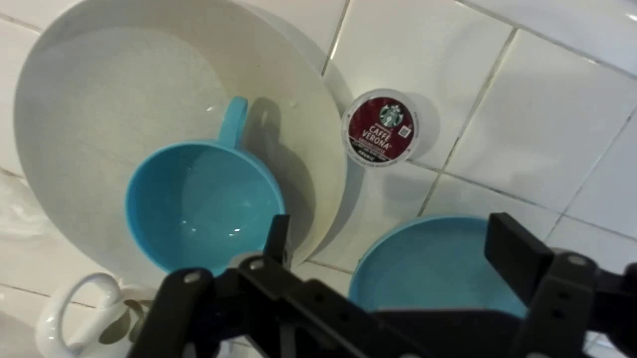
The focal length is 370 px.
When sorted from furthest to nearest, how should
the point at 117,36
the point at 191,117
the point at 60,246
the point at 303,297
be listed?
the point at 60,246 > the point at 191,117 > the point at 117,36 > the point at 303,297

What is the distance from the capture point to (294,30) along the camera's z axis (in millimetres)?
242

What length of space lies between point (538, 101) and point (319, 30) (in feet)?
0.532

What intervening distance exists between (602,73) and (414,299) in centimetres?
22.1

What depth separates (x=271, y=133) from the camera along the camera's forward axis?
0.858ft

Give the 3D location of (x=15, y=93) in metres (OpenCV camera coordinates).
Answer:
(-0.188, -0.055, 0.225)

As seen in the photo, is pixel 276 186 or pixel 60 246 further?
pixel 60 246

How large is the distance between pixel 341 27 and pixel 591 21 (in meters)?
0.164

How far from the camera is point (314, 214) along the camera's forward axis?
272mm

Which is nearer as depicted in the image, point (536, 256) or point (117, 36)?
point (536, 256)

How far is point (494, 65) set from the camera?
250 mm

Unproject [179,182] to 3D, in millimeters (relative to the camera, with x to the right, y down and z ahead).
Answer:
(-104, 0, 270)

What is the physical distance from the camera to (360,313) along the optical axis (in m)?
0.086

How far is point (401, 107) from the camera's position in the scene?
0.720 feet

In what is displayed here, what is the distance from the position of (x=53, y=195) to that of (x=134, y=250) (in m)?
0.068

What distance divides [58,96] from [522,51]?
1.016 feet

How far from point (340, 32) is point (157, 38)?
11.7cm

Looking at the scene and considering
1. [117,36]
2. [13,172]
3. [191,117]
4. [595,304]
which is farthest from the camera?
[13,172]

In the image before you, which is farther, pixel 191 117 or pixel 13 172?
pixel 13 172

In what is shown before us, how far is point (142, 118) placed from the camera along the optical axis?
256 mm

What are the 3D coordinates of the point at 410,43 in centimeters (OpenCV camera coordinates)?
(6.0, -9.3, 24.5)

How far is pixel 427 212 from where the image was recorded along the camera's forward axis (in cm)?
29.4

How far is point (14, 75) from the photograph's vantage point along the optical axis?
9.93 inches
